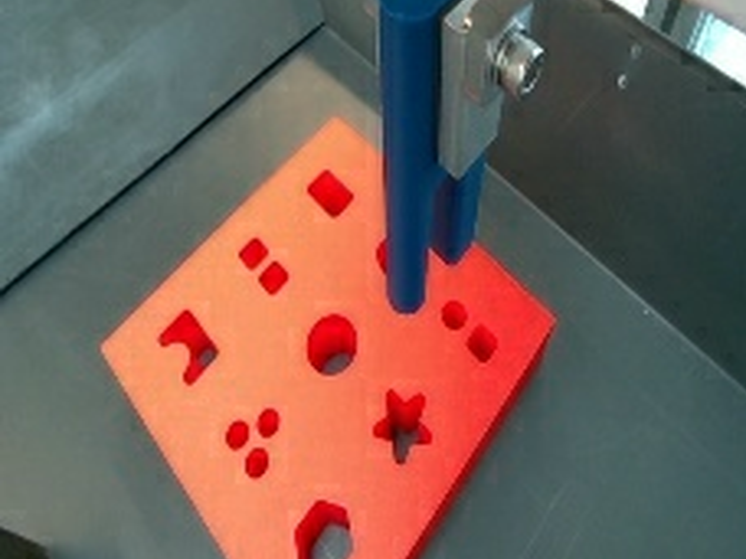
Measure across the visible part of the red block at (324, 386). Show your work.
Physical size ≈ 22.8 cm
Endpoints: (193, 254), (442, 504)
Size in pixels = √((442 - 193)² + (504 - 254)²) = 353 px
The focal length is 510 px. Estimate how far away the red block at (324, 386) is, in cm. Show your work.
Depth = focal length · physical size / size in pixels = 510 · 22.8 / 353 = 32.9 cm
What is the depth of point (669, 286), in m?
0.41
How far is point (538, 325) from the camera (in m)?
0.36
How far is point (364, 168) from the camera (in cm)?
42.5
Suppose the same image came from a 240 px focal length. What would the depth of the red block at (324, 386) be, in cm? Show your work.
Depth = focal length · physical size / size in pixels = 240 · 22.8 / 353 = 15.5 cm
